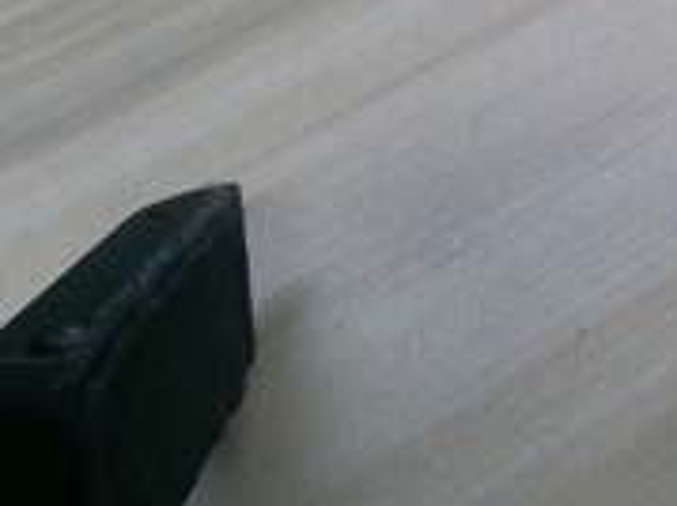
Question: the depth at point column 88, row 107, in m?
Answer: I'd say 0.133 m.

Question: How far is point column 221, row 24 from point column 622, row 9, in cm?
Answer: I get 6.4 cm.

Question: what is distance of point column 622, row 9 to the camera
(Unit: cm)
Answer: It's roughly 12.3 cm from the lens.

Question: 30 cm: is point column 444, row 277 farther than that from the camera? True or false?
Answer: false

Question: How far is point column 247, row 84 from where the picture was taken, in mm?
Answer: About 130 mm from the camera.

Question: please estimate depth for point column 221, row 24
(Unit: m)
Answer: It's 0.135 m away.

